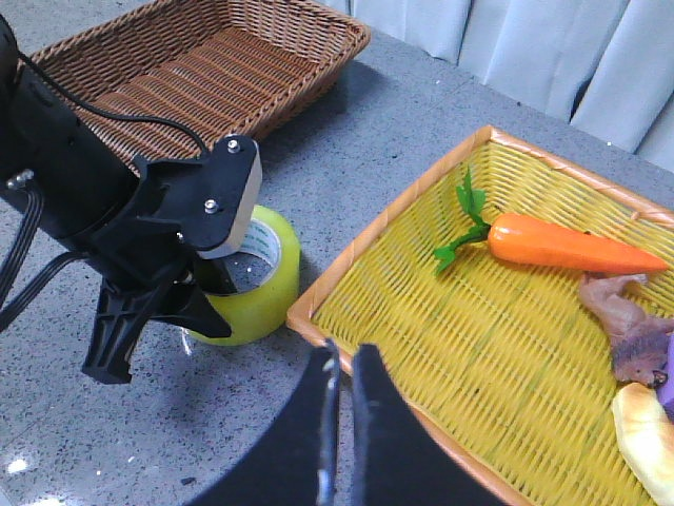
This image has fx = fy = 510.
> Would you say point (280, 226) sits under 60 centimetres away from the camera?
yes
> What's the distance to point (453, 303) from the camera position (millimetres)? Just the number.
431
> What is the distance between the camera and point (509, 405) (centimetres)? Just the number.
37.7
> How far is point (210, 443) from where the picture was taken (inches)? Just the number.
14.0
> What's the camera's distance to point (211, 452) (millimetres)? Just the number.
352
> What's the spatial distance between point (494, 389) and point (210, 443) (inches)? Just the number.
8.2
